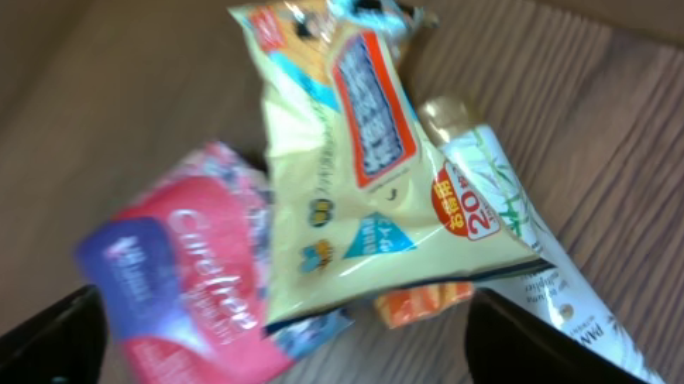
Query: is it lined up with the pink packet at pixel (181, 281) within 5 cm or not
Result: no
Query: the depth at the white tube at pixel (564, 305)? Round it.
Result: Close to 25 cm.
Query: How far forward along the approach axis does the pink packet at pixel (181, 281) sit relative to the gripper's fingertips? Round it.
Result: 13 cm in the pointing direction.
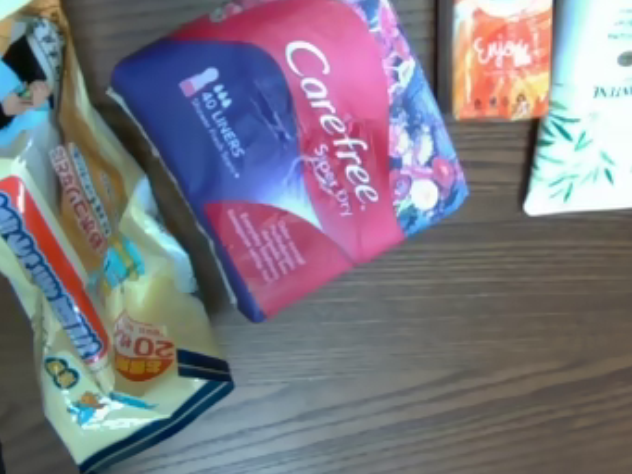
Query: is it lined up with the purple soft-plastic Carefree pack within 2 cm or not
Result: yes
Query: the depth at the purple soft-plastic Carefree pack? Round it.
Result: Close to 26 cm.
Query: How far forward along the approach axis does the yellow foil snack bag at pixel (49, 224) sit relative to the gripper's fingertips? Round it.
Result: 14 cm in the pointing direction.
